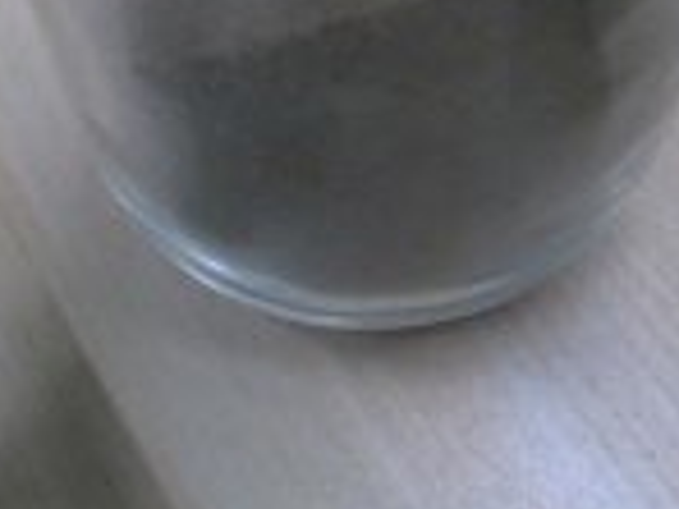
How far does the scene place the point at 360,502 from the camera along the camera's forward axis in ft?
0.400

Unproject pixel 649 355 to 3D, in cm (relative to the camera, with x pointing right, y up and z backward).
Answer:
(4.0, -1.3, -13.0)

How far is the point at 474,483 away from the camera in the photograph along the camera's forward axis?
12.3 cm

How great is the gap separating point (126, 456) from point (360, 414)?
3.0 cm

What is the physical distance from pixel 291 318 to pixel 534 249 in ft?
0.107

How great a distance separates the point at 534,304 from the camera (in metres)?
0.134

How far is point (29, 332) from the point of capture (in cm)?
13.3

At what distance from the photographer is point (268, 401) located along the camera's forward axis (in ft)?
0.419

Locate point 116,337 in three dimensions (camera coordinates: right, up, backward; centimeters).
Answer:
(-2.9, -1.1, -13.2)

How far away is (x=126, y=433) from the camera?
0.414 ft

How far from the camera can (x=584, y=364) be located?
0.424 ft

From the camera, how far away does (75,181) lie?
143mm

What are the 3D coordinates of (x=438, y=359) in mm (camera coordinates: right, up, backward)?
(13, -14, -130)

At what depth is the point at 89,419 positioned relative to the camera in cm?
12.7

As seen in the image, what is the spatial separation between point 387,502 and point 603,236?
0.156 ft
